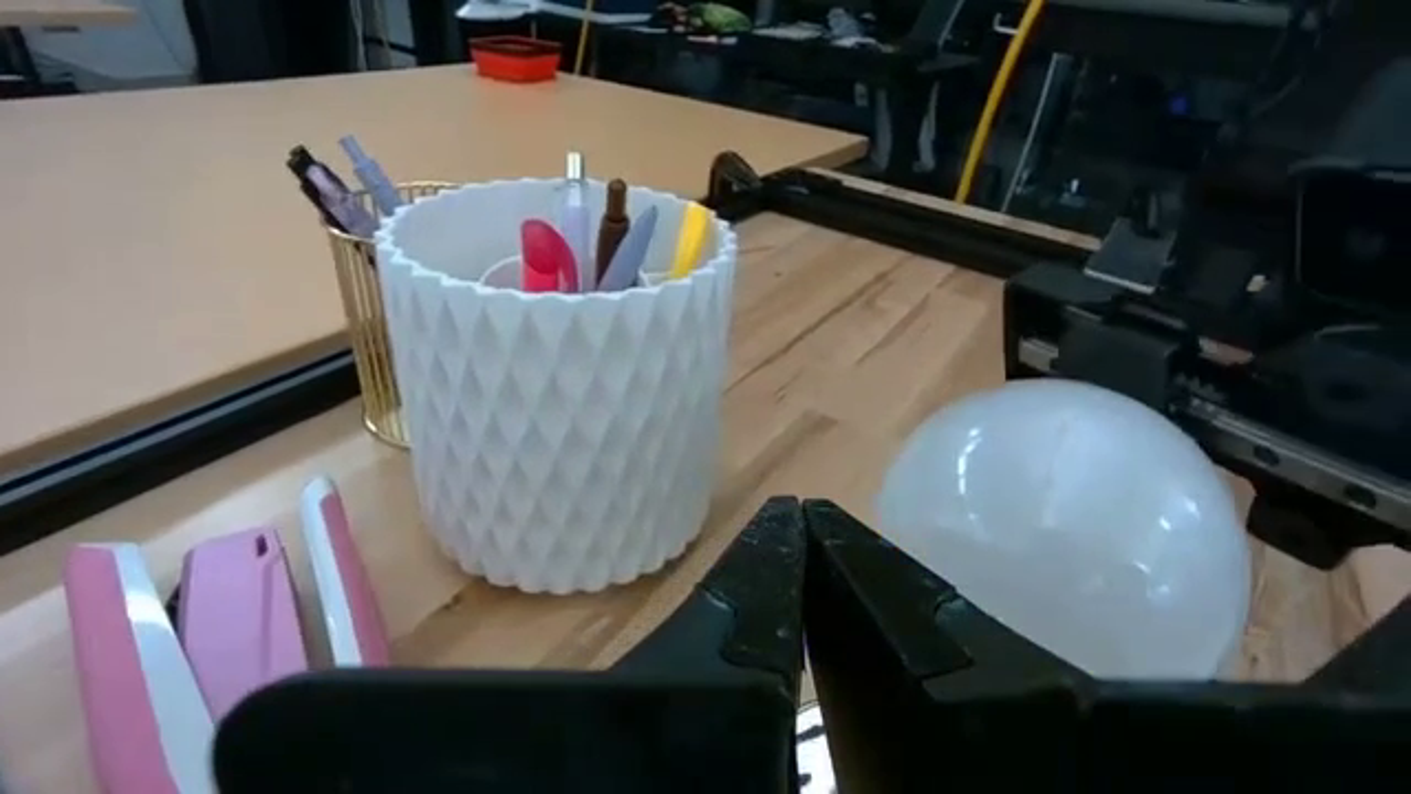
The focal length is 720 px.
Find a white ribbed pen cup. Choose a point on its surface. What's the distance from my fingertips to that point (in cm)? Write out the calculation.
Where the fingertips would meet: at (778, 529), depth ≈ 11.0 cm
White ribbed pen cup: at (563, 373), depth ≈ 20.8 cm
Ahead = object depth - fingertip depth = 20.8 - 11.0 = 9.8 cm
Right of the fingertips ≈ -5.4 cm
Down from the fingertips ≈ -2.8 cm
Distance = √(ahead² + right² + down²) = √(9.8² + (-5.4)² + (-2.8)²) = 11.5 cm
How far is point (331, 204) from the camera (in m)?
0.27
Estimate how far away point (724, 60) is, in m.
2.18
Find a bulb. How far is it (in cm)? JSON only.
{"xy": [1070, 519], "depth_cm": 12.9}
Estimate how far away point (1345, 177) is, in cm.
14.7
